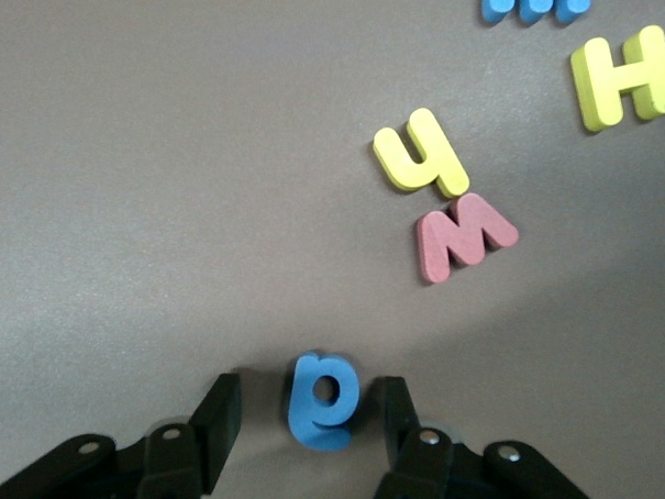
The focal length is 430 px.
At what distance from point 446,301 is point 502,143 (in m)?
0.062

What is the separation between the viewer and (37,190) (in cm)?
15.5

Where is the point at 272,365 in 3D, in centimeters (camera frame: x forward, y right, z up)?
(15.6, -2.2, -4.2)

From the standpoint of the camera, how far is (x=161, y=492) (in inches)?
3.38

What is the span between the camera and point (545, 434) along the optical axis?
0.157 meters

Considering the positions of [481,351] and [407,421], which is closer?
[407,421]

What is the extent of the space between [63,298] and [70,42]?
0.306 feet

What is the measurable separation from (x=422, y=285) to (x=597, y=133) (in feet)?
0.285

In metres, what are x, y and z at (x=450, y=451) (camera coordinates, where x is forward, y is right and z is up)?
(0.109, 0.030, -0.052)

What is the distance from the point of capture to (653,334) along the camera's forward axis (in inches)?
6.19

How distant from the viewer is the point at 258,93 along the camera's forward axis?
156 mm

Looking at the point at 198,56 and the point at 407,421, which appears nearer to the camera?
the point at 407,421

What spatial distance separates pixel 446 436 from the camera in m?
0.115

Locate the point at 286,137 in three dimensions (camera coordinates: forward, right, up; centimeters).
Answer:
(15.6, -1.7, 4.1)

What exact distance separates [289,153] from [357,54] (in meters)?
0.044

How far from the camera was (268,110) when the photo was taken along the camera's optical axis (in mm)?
156

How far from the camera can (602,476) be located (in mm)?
157

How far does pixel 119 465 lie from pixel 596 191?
0.584 ft

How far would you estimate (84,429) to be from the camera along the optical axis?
156 mm

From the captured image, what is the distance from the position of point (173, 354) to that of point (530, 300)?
0.133 meters
